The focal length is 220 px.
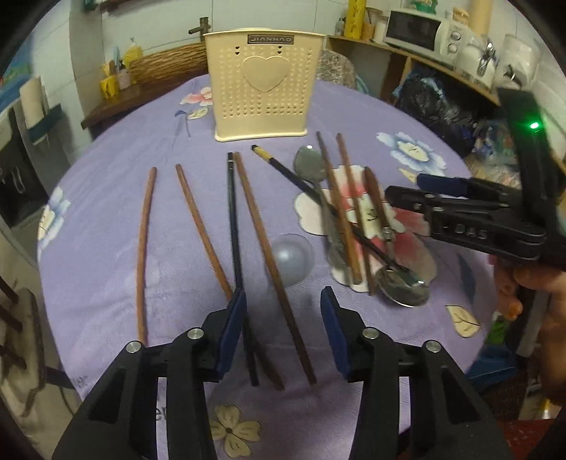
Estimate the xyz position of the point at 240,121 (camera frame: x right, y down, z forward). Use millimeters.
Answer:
(-53, -142, 236)

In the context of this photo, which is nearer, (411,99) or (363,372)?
(363,372)

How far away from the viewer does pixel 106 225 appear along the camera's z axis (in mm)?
174

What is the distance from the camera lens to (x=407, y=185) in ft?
0.808

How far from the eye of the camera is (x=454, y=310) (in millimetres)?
148

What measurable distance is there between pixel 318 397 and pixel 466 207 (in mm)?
157

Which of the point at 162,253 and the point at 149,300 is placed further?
the point at 162,253

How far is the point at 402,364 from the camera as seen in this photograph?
6.2 cm

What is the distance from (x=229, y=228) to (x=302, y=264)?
70 mm

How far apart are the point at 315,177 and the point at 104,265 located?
228 millimetres

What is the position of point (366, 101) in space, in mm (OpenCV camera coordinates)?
(209, -341, 441)

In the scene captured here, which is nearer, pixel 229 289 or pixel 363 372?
pixel 363 372

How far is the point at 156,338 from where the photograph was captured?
0.403 ft

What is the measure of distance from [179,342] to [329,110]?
43.5cm

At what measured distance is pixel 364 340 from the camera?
7.2 cm

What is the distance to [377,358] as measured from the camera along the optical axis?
6.1 cm

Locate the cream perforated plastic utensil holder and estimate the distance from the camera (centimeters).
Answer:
(264, 83), 19.9 centimeters

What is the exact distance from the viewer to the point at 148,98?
1.709ft
